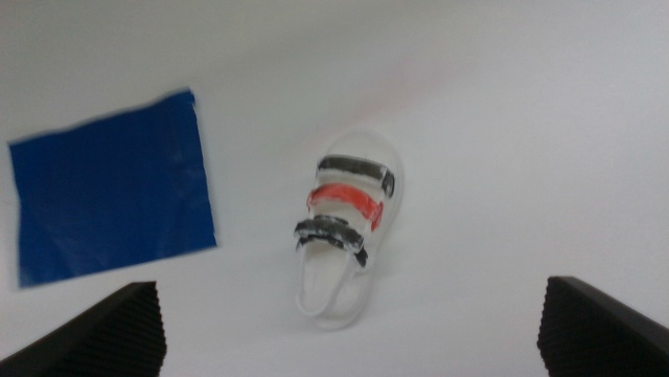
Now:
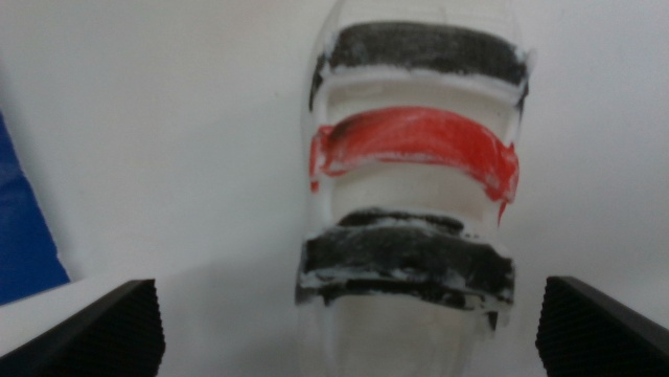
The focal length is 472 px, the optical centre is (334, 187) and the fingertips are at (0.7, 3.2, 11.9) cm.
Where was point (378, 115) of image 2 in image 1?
[329, 185]
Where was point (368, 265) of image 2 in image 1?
[313, 229]
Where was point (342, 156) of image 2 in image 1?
[315, 197]
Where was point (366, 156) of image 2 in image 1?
[322, 197]
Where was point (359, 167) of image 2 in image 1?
[320, 201]
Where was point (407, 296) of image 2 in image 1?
[324, 242]
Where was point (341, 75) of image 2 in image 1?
[321, 171]
